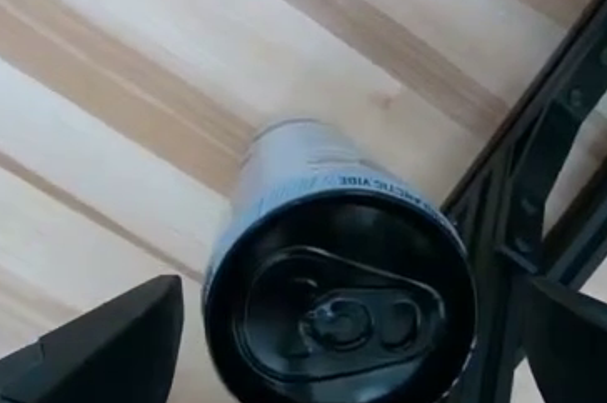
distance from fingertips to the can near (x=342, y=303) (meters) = 0.004
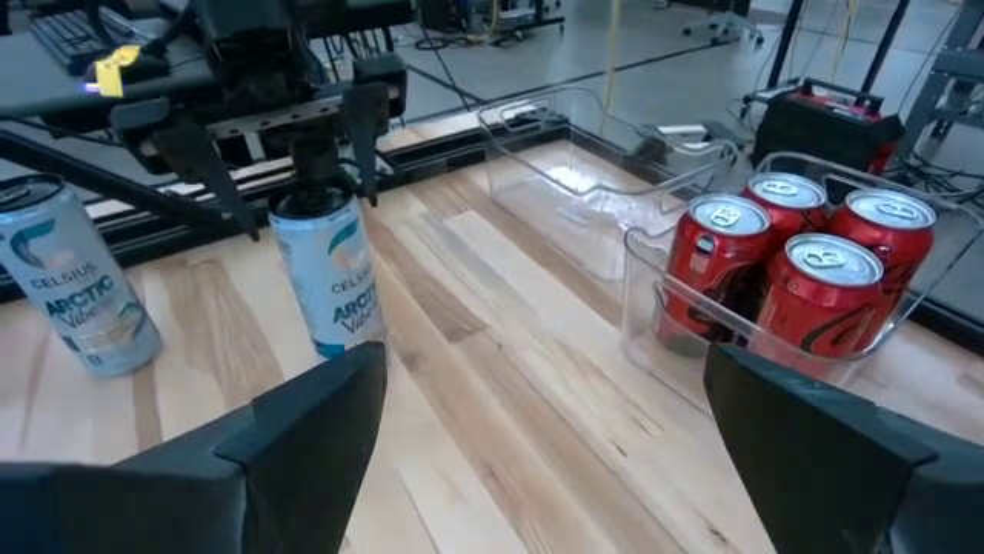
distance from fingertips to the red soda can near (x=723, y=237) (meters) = 0.270
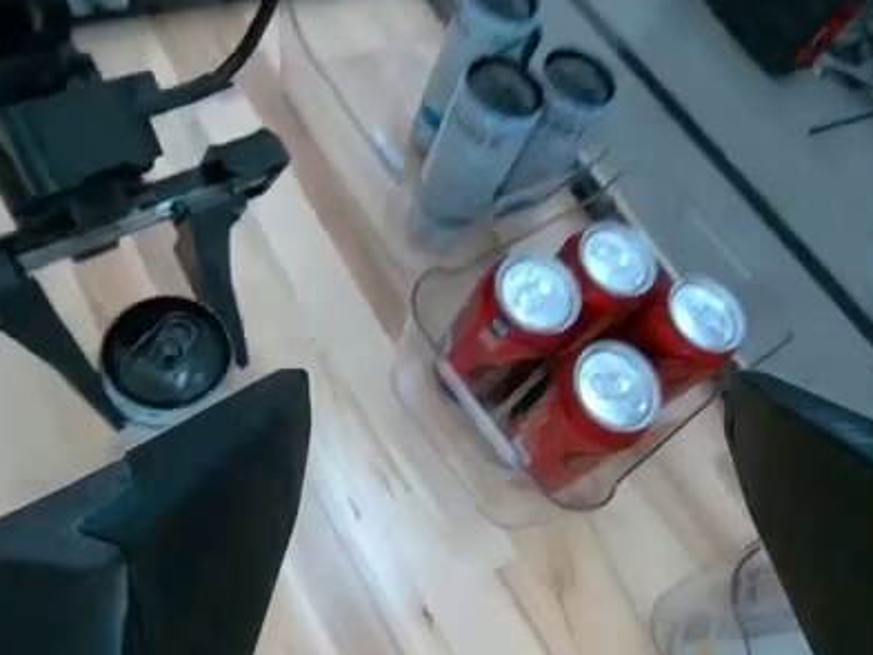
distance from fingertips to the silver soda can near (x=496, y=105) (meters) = 0.365
